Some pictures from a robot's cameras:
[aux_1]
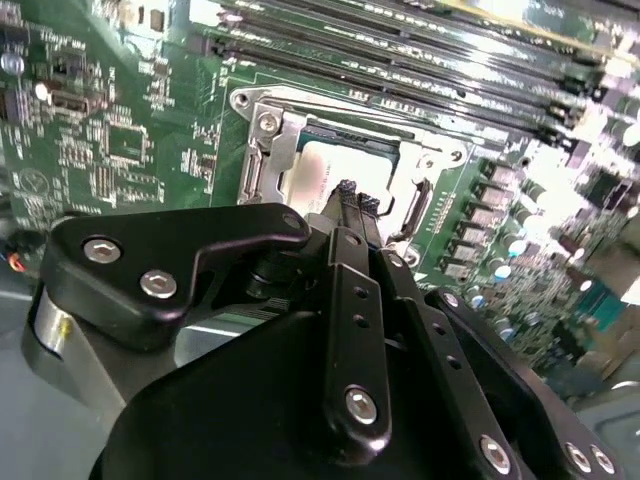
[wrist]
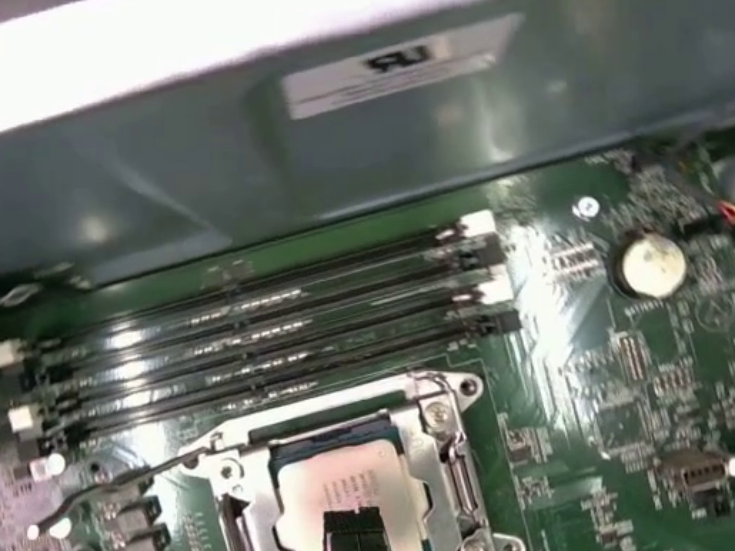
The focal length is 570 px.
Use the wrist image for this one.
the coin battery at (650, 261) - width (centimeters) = 2.3
